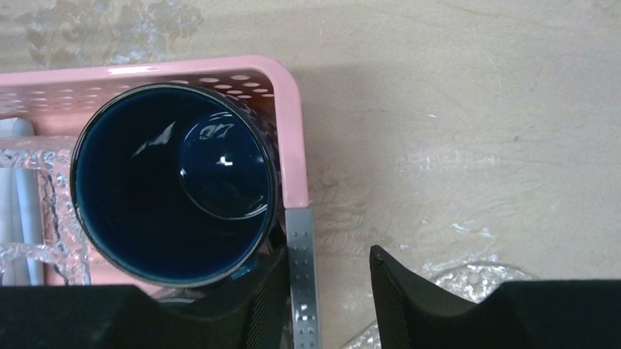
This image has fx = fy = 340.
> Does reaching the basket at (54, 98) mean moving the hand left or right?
left
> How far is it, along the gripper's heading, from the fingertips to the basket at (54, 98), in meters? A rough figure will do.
0.08 meters
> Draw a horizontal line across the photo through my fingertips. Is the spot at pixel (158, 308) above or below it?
below
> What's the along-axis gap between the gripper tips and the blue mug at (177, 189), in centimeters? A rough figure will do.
6 centimeters
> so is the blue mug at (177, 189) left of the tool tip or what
yes
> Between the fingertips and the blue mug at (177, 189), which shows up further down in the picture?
the fingertips
